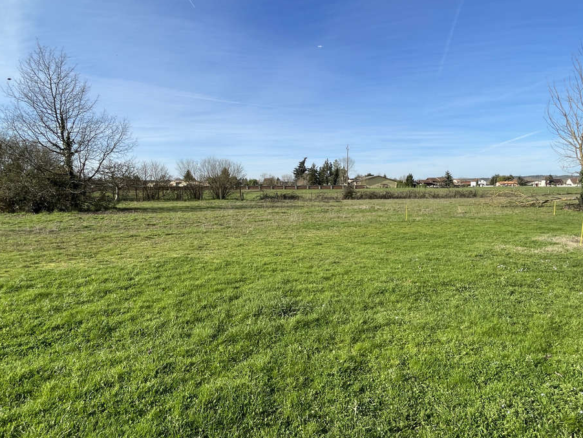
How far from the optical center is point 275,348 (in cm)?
352

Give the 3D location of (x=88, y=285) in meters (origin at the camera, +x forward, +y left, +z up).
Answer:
(5.37, 3.60, -1.19)

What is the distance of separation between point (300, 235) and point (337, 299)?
6266 millimetres

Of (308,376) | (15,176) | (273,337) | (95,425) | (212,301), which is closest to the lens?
(95,425)

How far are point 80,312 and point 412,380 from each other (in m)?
4.37

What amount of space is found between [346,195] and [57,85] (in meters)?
29.0

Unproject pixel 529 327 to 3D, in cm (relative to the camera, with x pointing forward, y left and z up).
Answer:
(399, -305, -140)

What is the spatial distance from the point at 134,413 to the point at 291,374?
1.39 m

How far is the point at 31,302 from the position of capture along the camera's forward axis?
181 inches

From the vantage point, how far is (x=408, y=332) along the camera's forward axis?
12.7 ft

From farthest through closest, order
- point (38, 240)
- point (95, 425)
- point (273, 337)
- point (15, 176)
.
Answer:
point (15, 176) → point (38, 240) → point (273, 337) → point (95, 425)

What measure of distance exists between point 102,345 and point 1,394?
94 cm

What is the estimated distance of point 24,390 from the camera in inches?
107

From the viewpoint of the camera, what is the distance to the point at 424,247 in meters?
8.91

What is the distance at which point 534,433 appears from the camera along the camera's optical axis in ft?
7.76

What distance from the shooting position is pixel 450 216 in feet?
56.2

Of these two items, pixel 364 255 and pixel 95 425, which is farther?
pixel 364 255

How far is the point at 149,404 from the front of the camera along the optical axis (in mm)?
2600

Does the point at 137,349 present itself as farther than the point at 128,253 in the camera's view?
No

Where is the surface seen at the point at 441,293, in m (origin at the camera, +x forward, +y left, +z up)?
(5.24, -2.54, -1.27)

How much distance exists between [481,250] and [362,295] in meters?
5.23

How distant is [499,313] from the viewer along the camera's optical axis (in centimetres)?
444

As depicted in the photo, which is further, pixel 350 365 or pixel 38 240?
pixel 38 240
